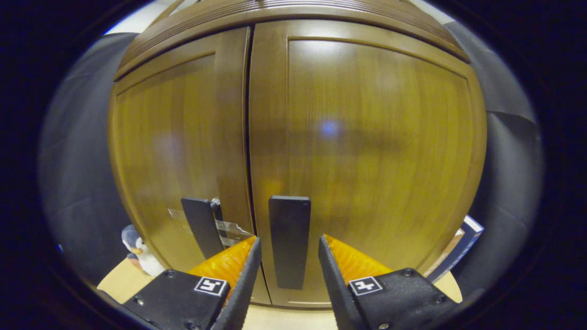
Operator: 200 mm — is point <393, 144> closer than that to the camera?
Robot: yes
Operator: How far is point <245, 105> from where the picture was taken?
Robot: 127 mm
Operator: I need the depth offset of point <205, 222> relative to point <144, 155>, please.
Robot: -27 mm
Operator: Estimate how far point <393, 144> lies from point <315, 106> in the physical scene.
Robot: 75 mm
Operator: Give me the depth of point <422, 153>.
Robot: 125 mm
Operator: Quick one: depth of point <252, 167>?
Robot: 142 mm
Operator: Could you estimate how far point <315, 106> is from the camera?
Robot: 123 mm
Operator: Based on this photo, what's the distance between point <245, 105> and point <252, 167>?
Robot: 60 mm
